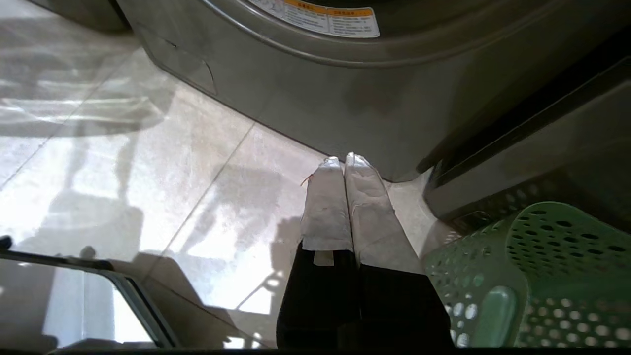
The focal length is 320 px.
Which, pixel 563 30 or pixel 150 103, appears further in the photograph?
pixel 150 103

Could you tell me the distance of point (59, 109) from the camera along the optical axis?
2.261 feet

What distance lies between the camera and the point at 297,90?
0.568 m

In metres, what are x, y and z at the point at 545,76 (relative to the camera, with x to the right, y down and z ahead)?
(0.277, -0.124, 0.384)

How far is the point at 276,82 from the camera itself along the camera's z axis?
0.568 m

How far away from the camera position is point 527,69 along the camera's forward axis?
15.09 inches

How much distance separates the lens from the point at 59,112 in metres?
0.687

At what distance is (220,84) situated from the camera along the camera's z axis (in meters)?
0.623

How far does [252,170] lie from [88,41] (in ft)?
1.658

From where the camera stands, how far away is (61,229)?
0.616m

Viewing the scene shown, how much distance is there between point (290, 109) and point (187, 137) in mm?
255

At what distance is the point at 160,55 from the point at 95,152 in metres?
0.260

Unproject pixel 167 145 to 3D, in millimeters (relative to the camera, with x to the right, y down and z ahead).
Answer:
(-329, -73, 697)

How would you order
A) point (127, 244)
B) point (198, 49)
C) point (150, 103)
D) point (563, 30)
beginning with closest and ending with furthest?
point (563, 30) < point (198, 49) < point (127, 244) < point (150, 103)

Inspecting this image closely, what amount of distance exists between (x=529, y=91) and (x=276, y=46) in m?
0.357

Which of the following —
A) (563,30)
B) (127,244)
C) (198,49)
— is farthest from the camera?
(127,244)

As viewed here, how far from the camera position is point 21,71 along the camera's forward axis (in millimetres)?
703

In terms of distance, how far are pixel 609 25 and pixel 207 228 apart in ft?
2.181

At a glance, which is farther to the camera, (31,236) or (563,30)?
(31,236)

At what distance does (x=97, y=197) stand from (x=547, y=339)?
2.793 feet

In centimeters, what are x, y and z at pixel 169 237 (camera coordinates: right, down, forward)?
(-29.8, 12.0, 63.7)

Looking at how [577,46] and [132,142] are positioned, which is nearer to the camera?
[577,46]

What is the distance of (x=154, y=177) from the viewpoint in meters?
0.671
